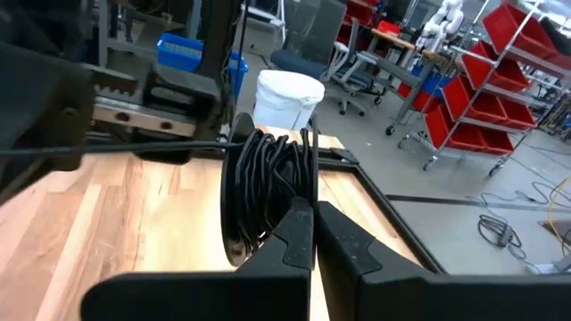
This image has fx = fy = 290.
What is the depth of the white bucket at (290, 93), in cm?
177.9
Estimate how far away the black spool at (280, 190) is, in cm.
11.8
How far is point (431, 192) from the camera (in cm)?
256.4
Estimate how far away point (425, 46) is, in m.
3.065
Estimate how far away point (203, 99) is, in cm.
15.4
